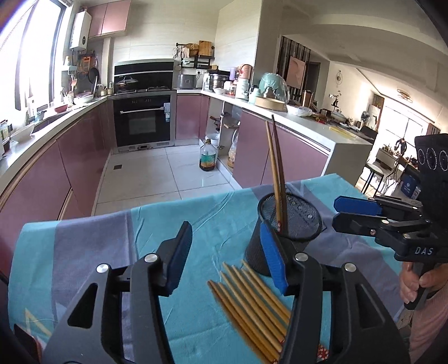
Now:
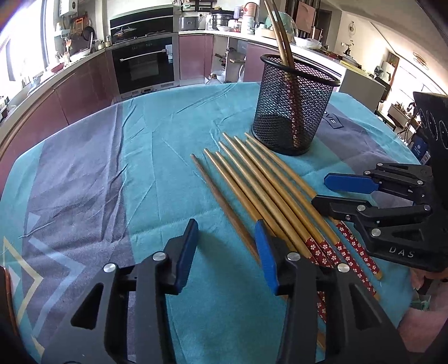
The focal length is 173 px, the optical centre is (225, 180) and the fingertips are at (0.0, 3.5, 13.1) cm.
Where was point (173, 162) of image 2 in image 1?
[186, 290]
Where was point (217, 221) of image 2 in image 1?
[221, 334]
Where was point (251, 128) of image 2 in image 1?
[246, 253]
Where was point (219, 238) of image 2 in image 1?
[224, 343]
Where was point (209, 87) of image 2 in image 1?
[208, 197]
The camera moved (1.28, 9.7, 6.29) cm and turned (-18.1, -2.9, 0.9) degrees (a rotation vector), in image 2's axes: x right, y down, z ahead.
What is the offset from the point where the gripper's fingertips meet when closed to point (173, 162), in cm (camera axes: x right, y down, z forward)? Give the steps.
Match in image 1: (186, 290)
Lens distortion: too large to triangulate
Depth by eye ≈ 16.5 cm
Right of the camera ≈ -5.2 cm
Down from the camera ≈ -1.8 cm
Offset = (right, down, depth) - fingertips = (-5.2, -1.8, 16.5) - (0.0, 3.5, 13.1) = (-5.2, -5.3, 3.4) cm
If I closed now, would that point be between the fingertips? no
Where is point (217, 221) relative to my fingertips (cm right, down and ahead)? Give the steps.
Match in image 1: (221, 334)
Lens distortion: too large to triangulate
Depth by eye ≈ 13.1 cm
Right of the camera = (x - centre x) × depth / focal length = (217 - 225) × 13.1 / 173 = -0.6 cm
Down from the camera = (y - centre y) × depth / focal length = (221 - 180) × 13.1 / 173 = 3.1 cm
Offset = (right, down, depth) - fingertips = (-0.6, 3.1, 13.1) - (0.0, 3.5, 13.1) = (-0.6, -0.4, 0.0) cm
If I closed now, would that point be between the fingertips? yes
